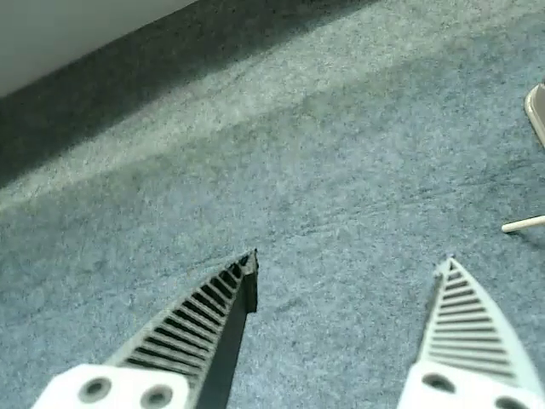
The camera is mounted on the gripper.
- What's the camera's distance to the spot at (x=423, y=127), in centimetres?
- about 30.8 centimetres
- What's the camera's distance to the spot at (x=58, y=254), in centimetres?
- about 39.0 centimetres
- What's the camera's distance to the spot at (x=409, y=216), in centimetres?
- about 29.4 centimetres
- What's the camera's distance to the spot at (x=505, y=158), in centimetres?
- about 28.3 centimetres
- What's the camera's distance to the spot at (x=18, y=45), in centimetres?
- about 42.4 centimetres
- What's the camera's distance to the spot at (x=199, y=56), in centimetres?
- about 40.0 centimetres
